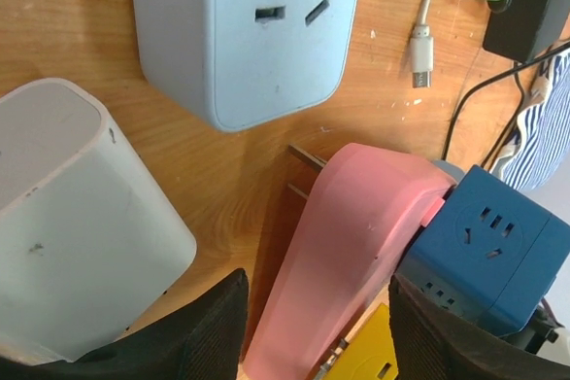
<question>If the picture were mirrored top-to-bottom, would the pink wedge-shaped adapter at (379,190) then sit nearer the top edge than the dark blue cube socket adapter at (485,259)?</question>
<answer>no</answer>
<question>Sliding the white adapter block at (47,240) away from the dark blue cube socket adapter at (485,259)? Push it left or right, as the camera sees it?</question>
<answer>left</answer>
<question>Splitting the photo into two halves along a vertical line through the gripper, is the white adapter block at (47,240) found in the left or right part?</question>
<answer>left</answer>
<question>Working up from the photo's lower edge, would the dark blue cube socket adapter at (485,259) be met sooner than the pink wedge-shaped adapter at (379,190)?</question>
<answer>yes</answer>
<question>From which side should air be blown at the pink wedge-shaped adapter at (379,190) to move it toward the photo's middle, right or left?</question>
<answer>right</answer>
